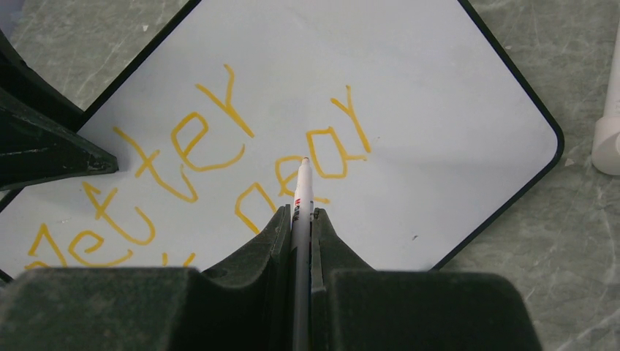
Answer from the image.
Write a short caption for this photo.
Gripper writing on a whiteboard
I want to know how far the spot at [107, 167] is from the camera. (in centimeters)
23.6 centimeters
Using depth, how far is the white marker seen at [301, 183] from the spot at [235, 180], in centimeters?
10.5 centimeters
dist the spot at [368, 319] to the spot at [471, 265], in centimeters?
32.1 centimeters
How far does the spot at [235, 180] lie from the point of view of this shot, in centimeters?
25.5 centimeters
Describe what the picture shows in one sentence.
A black gripper holds a slim white marker over a black-edged white board with yellow handwriting on it, while another black gripper-like object reaches in from the left above a mottled grey surface.
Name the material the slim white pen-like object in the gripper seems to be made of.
Plastic
